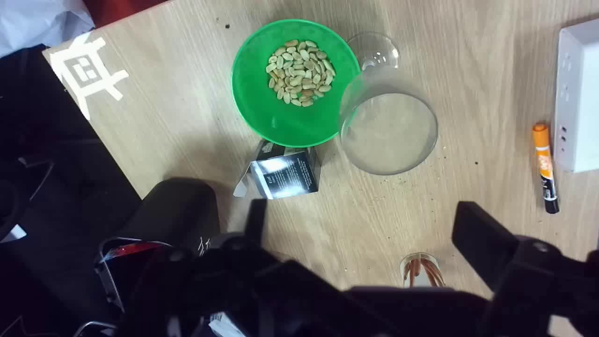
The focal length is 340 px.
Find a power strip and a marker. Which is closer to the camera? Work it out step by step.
Power strip: at (582, 100), depth: about 39.5 cm
Marker: at (545, 169), depth: about 49.2 cm
Comparison: 39.5 < 49.2
Closer to the camera: power strip
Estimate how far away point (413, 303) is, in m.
0.091
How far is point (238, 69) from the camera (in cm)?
43.8
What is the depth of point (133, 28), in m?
0.481
